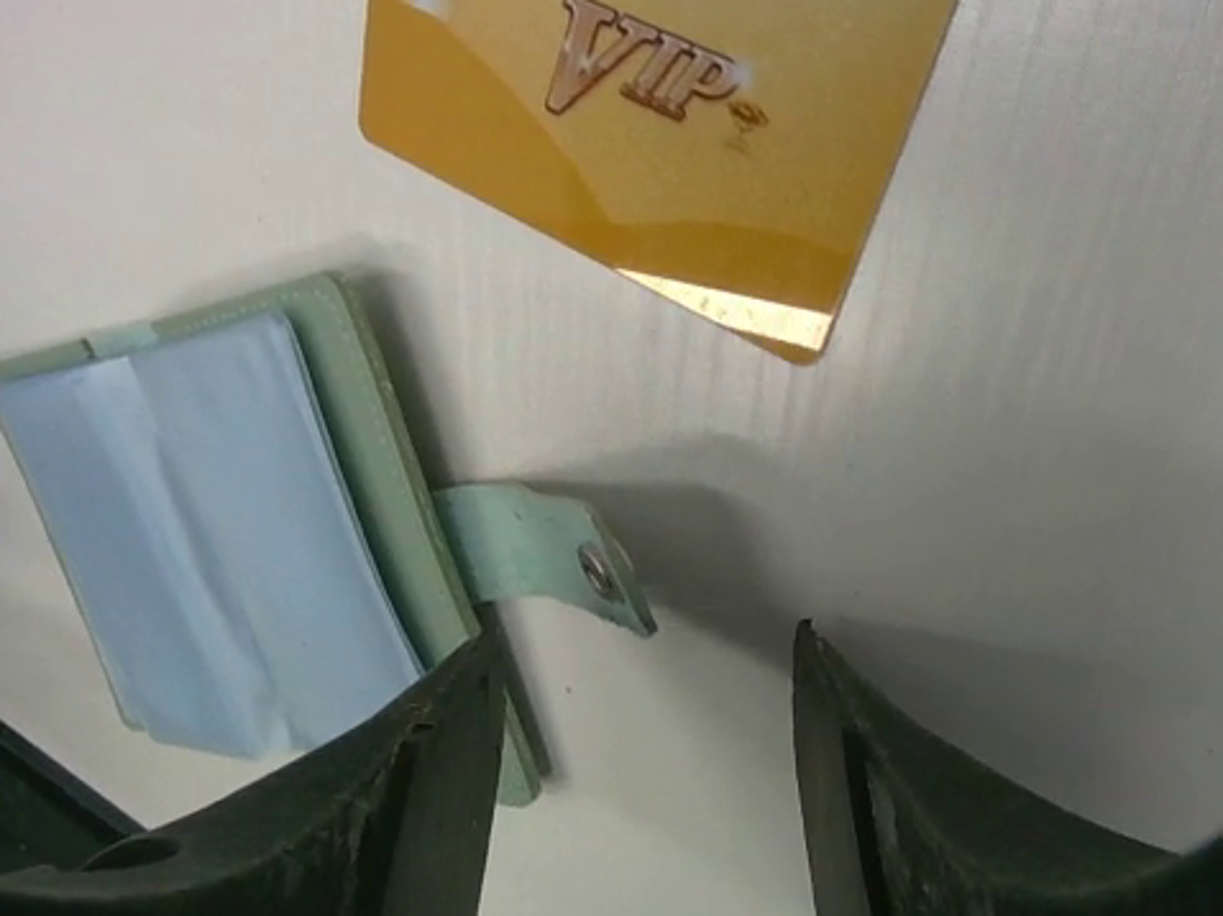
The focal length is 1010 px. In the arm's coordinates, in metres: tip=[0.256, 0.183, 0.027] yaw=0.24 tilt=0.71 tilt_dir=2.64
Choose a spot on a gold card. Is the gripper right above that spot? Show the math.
Gold card: at (684, 90)
Going straight down, the gripper lands at: (699, 621)
Gap right in the image ≈ -0.001 m
Gap up in the image ≈ 0.079 m
Image right, in the arm's axes = (cos(yaw), sin(yaw)) = (cos(0.24), sin(0.24)) = (0.971, 0.238)
Image up, in the arm's axes = (-sin(yaw), cos(yaw)) = (-0.238, 0.971)
Move = gap right × image right + gap up × image up = -0.001 × (0.971, 0.238) + 0.079 × (-0.238, 0.971) = (-0.020, 0.076) m
Goal = tip + move = (0.256, 0.183) + (-0.020, 0.076) = (0.236, 0.259) m
Distance to move = √((-0.020)² + 0.076²) = 0.079 m
Lined up (within 0.02 m)? 0.079 ≥ 0.02, so no
